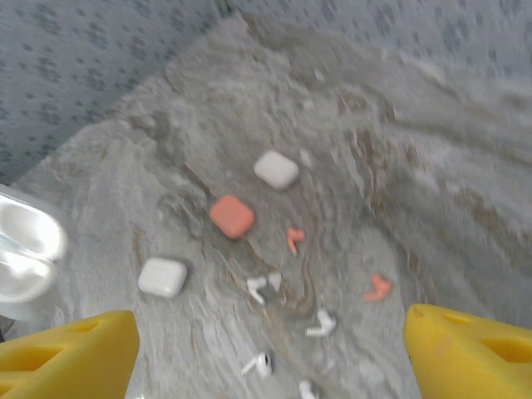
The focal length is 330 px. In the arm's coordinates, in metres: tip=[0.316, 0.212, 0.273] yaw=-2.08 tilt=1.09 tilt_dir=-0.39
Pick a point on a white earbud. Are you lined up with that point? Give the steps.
White earbud: pixel (261, 362)
Where the gripper would land if it went straight down: below the picture
Offset right in the picture ≈ -0.068 m
Offset up in the picture ≈ 0.033 m
Picture right, in the arm's axes = (cos(yaw), sin(yaw)) = (cos(-2.08), sin(-2.08)) = (-0.487, -0.873)
Picture up, in the arm's axes = (-sin(yaw), cos(yaw)) = (0.873, -0.487)
Move = offset right * picture right + offset up * picture up = -0.068 * (-0.487, -0.873) + 0.033 * (0.873, -0.487) = (0.062, 0.043) m
New position = tip + move = (0.316, 0.212) + (0.062, 0.043) = (0.378, 0.255) m
Distance to move = sqrt(0.062^2 + 0.043^2) = 0.075 m
Lined up (within 0.02 m)? 0.075 >= 0.02, so no
